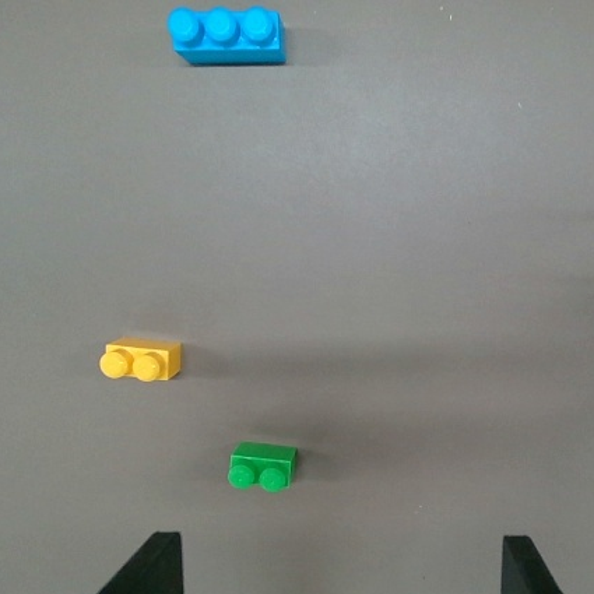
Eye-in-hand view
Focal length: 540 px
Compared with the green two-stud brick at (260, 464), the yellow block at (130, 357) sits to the left in the photo.
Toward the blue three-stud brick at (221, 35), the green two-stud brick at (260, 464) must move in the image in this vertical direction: up.
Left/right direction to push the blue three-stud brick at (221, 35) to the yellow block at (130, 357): left.
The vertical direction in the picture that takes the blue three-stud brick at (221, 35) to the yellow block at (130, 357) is down.
